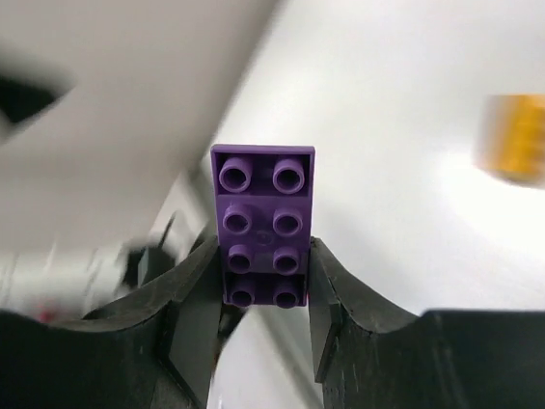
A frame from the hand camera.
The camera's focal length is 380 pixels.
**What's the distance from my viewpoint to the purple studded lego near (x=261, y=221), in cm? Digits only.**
13.0

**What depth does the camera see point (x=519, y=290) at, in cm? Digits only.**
29.4

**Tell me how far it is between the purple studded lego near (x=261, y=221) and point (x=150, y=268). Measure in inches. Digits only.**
16.8

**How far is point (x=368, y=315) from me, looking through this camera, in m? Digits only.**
0.073

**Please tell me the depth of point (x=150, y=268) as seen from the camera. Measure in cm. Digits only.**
51.6

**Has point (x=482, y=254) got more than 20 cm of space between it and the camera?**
Yes

